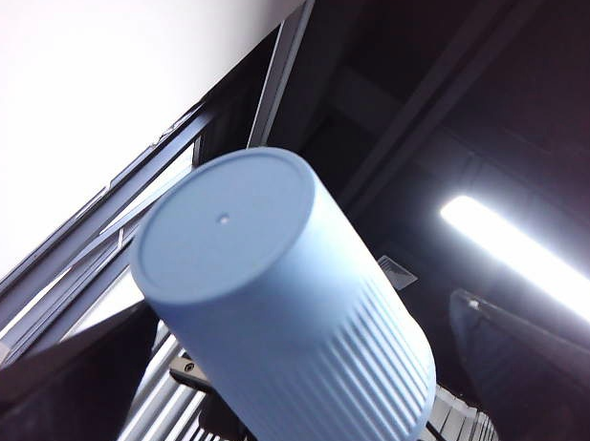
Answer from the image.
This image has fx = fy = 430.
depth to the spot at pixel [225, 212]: 10.8cm.
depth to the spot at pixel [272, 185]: 10.8cm.
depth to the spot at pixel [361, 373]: 10.7cm.
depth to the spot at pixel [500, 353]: 9.4cm.
